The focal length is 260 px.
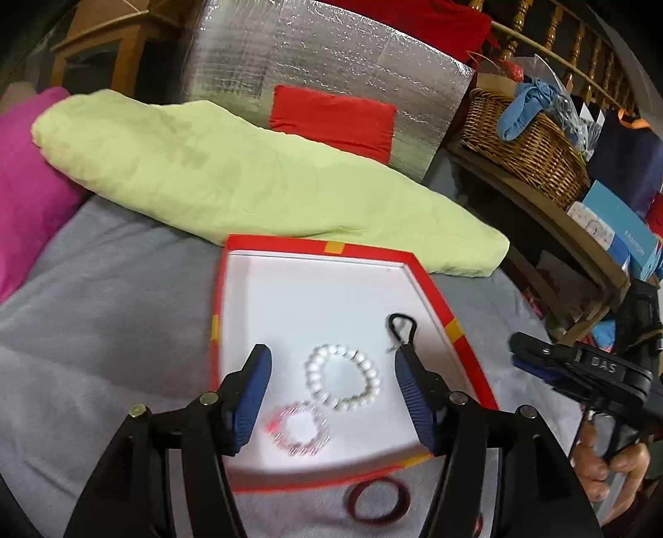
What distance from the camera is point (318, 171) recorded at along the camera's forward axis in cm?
37.1

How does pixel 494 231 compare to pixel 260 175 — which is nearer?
pixel 260 175

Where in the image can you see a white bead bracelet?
[343,383]

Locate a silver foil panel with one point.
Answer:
(331,61)

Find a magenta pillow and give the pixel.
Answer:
(28, 185)

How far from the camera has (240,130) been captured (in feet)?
1.304

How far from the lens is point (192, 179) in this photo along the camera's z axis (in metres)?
0.255

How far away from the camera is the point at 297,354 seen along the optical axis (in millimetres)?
226

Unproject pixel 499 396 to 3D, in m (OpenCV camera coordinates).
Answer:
(0.225, 0.151, 0.260)

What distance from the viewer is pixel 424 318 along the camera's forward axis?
0.318m

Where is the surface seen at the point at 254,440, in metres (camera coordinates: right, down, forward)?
(-0.057, 0.117, 0.157)

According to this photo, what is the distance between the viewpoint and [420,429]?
0.259 feet

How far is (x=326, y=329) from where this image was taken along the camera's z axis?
0.257m

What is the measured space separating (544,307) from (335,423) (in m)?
0.882

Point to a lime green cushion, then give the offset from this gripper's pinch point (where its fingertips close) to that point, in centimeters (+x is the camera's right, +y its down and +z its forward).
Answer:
[231, 178], offset (-12.8, -17.1, 16.0)

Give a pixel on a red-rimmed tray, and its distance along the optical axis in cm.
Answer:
[319,246], 32.8 cm

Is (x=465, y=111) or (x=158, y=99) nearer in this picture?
(x=158, y=99)

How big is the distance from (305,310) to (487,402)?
23.1 centimetres

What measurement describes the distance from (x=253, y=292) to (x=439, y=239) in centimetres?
31.9

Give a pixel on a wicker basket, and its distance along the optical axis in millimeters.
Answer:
(522, 145), 472 millimeters

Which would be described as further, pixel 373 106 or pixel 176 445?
pixel 373 106

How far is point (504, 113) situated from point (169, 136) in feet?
2.317

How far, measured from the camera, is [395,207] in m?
0.416
